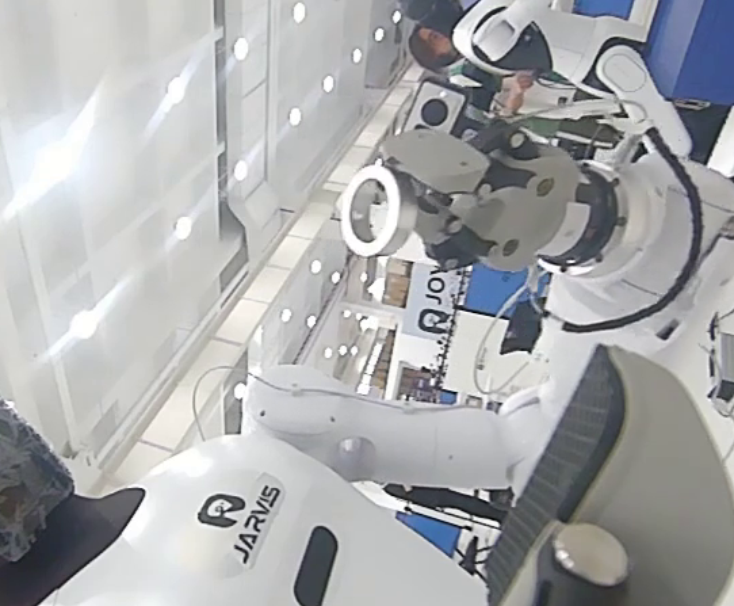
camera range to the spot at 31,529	48 cm
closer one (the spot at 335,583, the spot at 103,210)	the spot at 335,583
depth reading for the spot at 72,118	454 cm
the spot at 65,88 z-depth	446 cm
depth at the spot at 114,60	488 cm
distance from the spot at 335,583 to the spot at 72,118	485 cm
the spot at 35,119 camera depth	425 cm
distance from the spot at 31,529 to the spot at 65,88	473 cm
